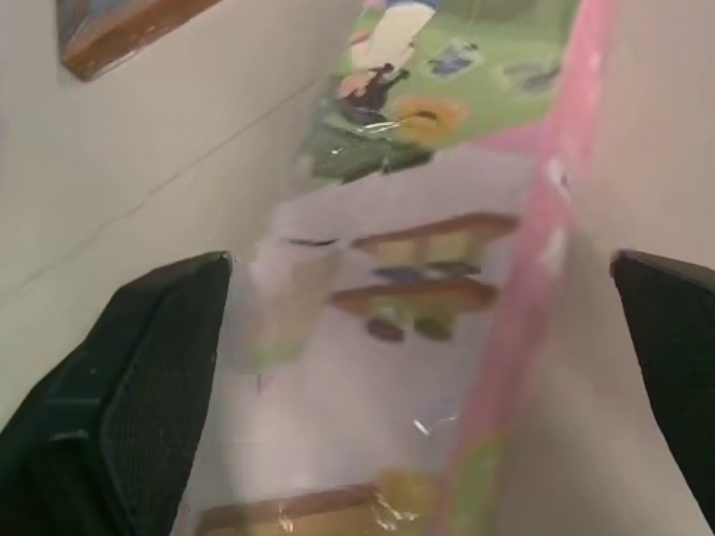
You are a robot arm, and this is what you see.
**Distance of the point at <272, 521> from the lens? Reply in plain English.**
The camera is 10.5 centimeters from the point at <272, 521>.

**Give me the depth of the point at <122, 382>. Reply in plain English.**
The point at <122, 382> sits about 6.4 centimeters away.

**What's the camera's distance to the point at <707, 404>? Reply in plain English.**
Roughly 7.4 centimeters from the viewpoint.

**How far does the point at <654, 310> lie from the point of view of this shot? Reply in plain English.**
8.8 centimeters, roughly.

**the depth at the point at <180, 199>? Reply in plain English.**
The camera is 21.2 centimeters from the point at <180, 199>.

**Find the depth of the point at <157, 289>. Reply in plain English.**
7.8 centimeters, roughly.

